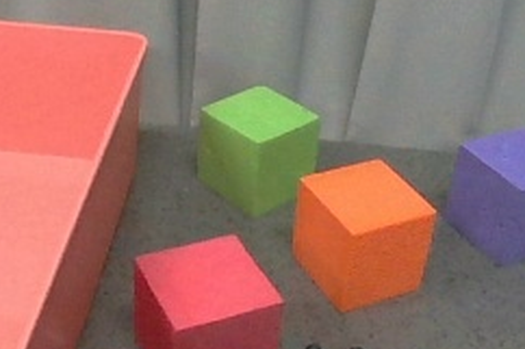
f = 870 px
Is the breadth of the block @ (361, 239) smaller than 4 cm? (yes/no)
no
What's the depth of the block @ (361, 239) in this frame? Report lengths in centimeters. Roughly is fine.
49 cm
